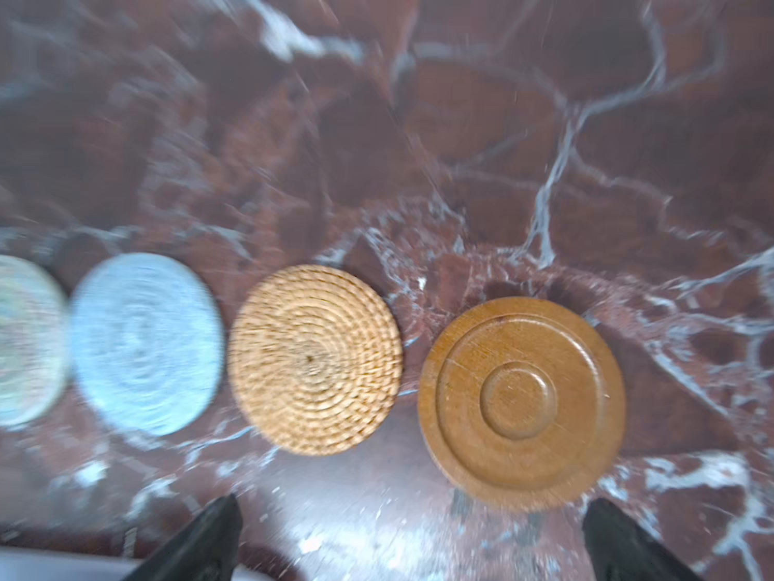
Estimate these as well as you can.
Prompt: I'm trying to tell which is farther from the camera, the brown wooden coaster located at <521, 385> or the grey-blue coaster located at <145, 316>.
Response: That would be the grey-blue coaster.

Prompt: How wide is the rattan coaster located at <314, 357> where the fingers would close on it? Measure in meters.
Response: About 0.109 meters, judging by the image.

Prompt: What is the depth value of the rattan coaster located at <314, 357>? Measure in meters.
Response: Around 0.211 meters.

